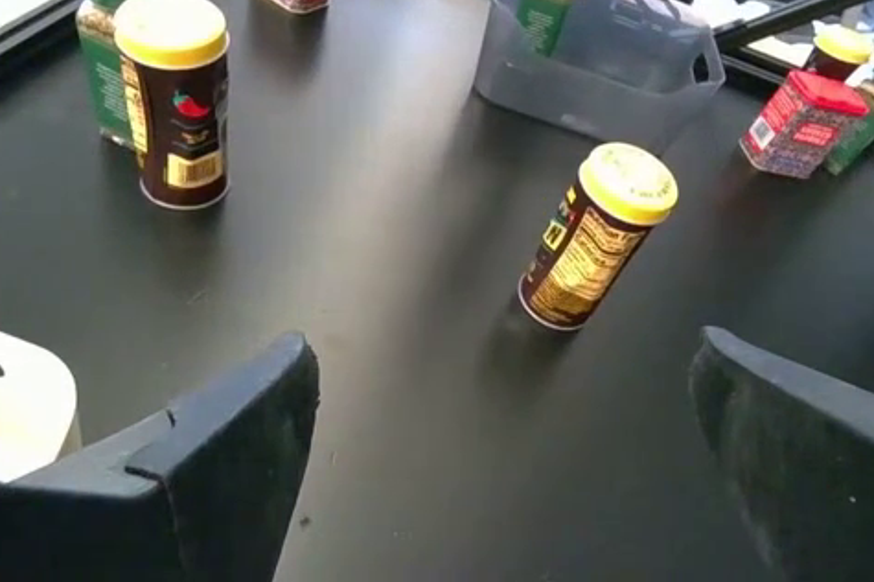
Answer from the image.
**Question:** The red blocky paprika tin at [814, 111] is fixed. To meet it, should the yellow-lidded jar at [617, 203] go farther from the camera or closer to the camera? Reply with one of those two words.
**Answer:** farther

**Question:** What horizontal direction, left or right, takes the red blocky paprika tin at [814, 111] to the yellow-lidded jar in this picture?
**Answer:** left

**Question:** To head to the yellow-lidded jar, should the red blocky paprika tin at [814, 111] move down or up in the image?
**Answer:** down

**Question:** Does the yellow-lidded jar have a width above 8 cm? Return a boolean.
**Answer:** false

